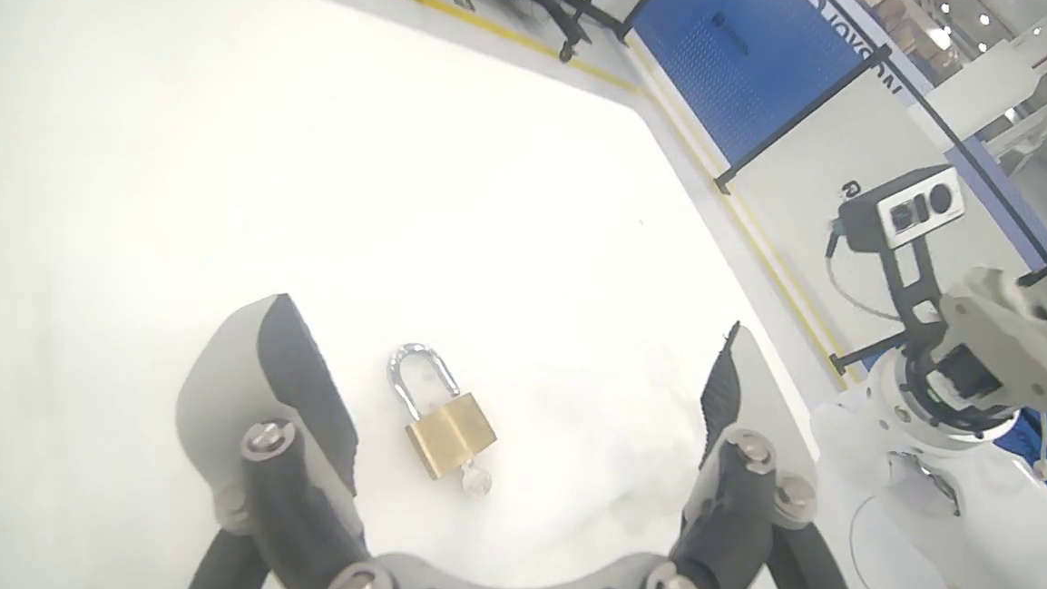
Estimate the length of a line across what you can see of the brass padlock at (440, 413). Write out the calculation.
Real span ≈ 9.9 cm
Edges: (403, 345), (484, 494)
Apparent span = √((484 − 403)² + (494 − 345)²) = 170 px
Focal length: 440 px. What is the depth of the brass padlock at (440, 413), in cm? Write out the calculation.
Depth = focal length × real span ÷ apparent span = 440 × 9.9 ÷ 170 = 25.6 cm
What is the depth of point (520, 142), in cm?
45.8
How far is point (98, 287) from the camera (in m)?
0.185
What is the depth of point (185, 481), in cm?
17.4
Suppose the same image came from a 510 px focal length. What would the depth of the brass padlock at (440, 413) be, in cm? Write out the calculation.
Depth = focal length × real span ÷ apparent span = 510 × 9.9 ÷ 170 = 29.7 cm
